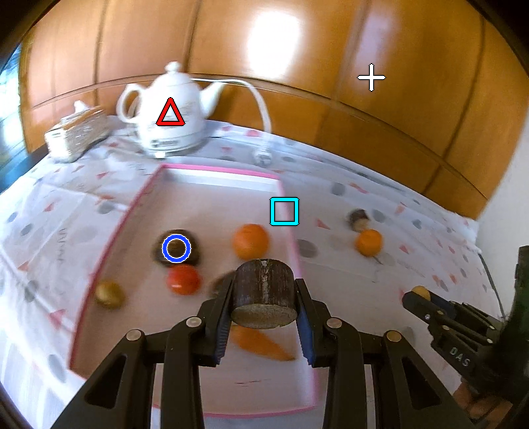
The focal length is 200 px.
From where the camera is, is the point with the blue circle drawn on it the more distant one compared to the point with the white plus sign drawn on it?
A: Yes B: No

B: No

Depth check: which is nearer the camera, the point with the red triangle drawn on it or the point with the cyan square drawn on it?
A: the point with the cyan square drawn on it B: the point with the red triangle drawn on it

A: the point with the cyan square drawn on it

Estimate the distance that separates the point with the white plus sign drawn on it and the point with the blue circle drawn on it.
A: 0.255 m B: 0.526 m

B: 0.526 m

